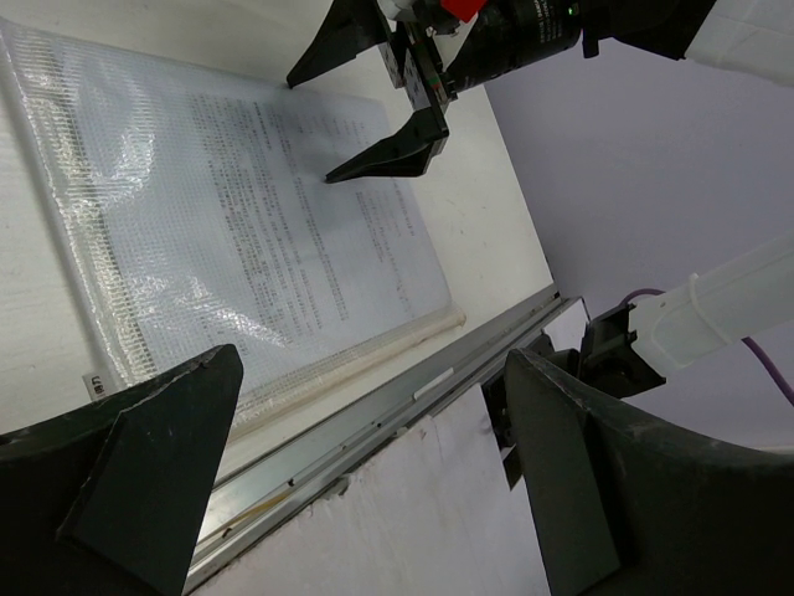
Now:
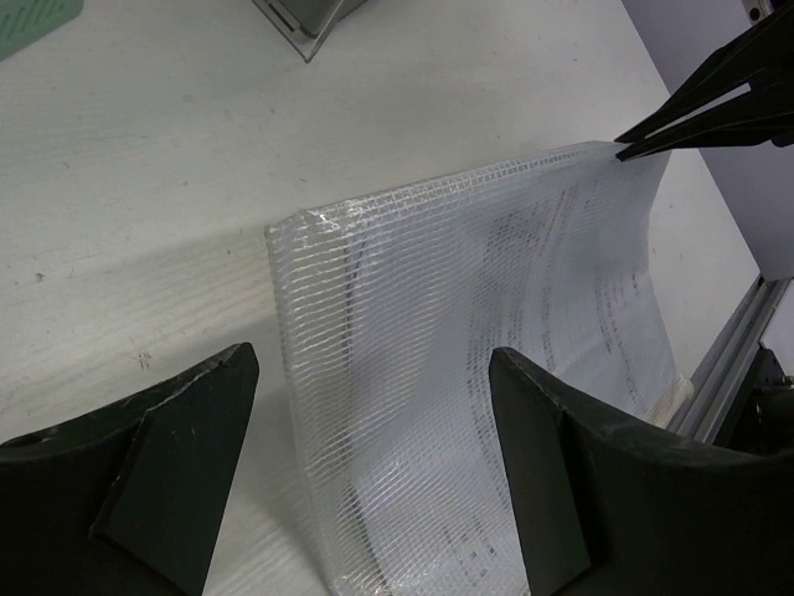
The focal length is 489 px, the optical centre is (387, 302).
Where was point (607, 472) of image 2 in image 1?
on the gripper
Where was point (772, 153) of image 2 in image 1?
[569, 194]
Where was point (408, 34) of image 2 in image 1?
out of view
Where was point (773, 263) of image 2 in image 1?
[568, 282]
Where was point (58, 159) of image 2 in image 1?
out of view
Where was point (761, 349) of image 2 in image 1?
[541, 334]
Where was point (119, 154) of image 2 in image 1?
out of view
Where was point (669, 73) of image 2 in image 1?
[505, 121]
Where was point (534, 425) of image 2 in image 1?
on the gripper
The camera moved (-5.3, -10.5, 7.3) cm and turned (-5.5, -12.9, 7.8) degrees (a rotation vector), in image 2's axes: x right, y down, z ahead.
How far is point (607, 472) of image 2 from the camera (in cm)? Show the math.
Match in image 1: it moves with the camera, so can't triangulate
Estimated depth ≈ 6.8 cm
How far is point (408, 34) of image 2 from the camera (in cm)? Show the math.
Match in image 1: out of view, so can't triangulate
Estimated depth ≈ 32.5 cm
